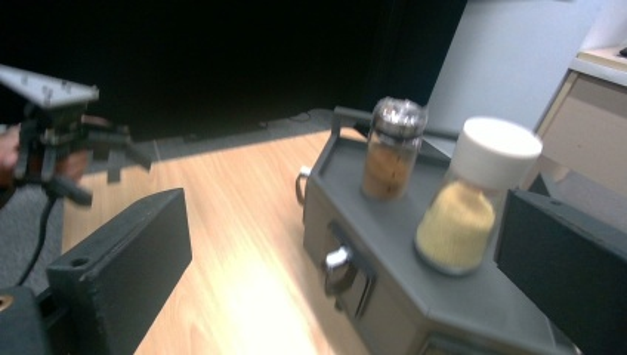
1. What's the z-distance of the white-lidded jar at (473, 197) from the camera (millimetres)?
317 millimetres
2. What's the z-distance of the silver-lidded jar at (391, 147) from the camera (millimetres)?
409 millimetres
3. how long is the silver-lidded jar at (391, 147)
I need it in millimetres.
135 millimetres
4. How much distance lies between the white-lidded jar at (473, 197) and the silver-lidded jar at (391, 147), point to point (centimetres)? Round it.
12 centimetres
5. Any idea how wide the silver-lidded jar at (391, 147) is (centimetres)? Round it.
6 centimetres
